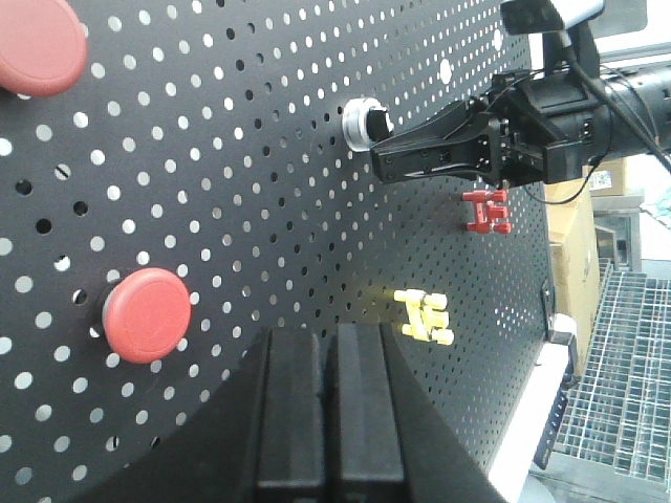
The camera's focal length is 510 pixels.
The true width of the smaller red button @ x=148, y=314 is 4 centimetres.
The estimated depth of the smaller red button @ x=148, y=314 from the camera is 22 centimetres.
